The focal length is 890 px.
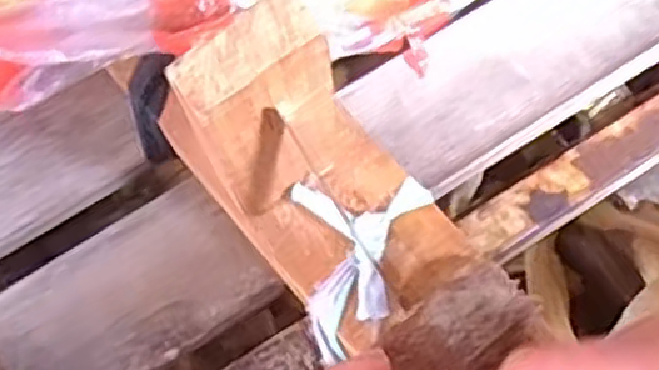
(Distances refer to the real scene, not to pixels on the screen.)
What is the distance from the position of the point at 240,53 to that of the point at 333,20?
0.13 m

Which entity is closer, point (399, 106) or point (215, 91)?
point (215, 91)

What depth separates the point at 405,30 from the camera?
0.36m

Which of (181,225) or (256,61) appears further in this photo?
(181,225)

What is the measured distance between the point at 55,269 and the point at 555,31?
230 mm

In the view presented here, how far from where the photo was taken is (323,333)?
0.32m

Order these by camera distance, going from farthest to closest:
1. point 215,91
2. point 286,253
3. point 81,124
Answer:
point 81,124 > point 286,253 > point 215,91

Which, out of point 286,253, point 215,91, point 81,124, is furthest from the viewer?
point 81,124

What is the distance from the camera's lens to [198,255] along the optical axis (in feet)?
1.14

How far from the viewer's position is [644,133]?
37.1 centimetres

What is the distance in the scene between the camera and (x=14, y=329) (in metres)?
0.34

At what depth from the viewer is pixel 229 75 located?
0.786 feet

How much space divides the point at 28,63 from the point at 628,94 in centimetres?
24.7

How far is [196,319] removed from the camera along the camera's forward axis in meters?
0.34

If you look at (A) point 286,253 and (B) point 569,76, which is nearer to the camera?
(A) point 286,253

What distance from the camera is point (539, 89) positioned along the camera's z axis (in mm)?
373

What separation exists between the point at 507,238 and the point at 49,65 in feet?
0.62

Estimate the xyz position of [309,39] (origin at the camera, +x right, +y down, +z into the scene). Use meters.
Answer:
(-0.005, -0.040, 0.242)

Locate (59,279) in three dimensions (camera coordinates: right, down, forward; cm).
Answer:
(-10.6, 3.7, 34.7)

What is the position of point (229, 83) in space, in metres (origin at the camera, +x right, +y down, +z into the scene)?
(-0.027, -0.027, 0.239)

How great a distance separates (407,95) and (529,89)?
0.05m

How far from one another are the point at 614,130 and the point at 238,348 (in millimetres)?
253

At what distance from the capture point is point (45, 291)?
1.133ft
